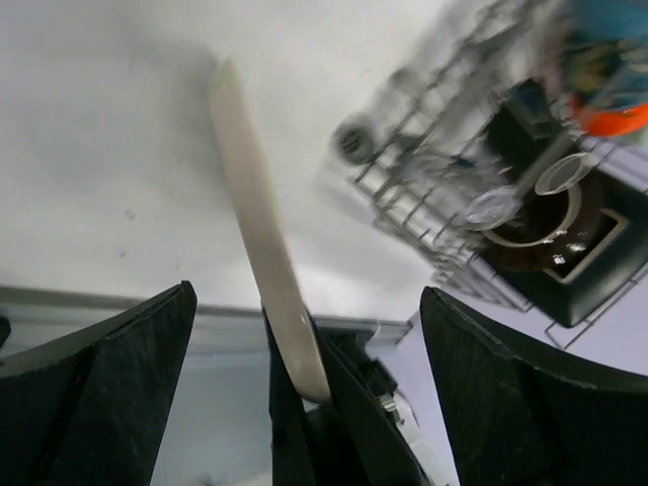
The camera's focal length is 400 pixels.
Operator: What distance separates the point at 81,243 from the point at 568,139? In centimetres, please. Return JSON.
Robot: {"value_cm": 40.0}
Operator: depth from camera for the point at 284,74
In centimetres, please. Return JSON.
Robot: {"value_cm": 29.5}
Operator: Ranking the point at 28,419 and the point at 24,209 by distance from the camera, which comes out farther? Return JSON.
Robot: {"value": "point at 24,209"}
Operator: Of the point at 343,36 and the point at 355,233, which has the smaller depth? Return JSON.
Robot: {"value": "point at 343,36"}
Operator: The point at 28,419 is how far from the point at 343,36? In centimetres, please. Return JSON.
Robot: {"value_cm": 31.0}
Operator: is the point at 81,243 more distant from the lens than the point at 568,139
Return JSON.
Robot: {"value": false}
